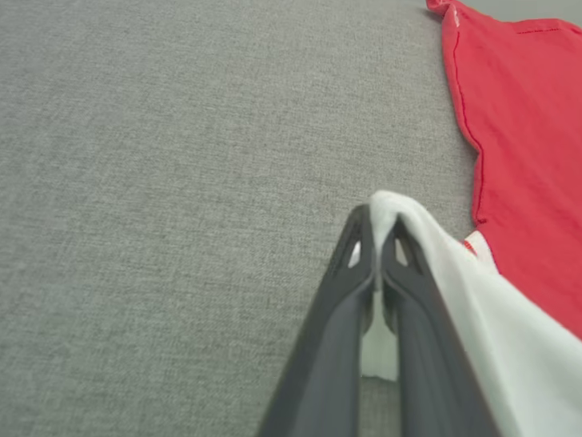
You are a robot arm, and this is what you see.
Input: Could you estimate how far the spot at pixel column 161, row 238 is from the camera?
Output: The depth is 158 millimeters.
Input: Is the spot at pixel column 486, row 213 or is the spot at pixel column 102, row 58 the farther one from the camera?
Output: The spot at pixel column 102, row 58 is the farther one.
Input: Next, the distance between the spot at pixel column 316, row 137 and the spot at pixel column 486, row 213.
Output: Straight line: 89 millimeters.
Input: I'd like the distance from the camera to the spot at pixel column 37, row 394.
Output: 129 millimeters from the camera.
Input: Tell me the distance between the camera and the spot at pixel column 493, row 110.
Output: Somewhere near 209 millimeters.
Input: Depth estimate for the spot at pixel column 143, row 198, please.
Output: The spot at pixel column 143, row 198 sits about 168 millimeters away.
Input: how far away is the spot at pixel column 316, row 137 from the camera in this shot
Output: The spot at pixel column 316, row 137 sits about 193 millimeters away.
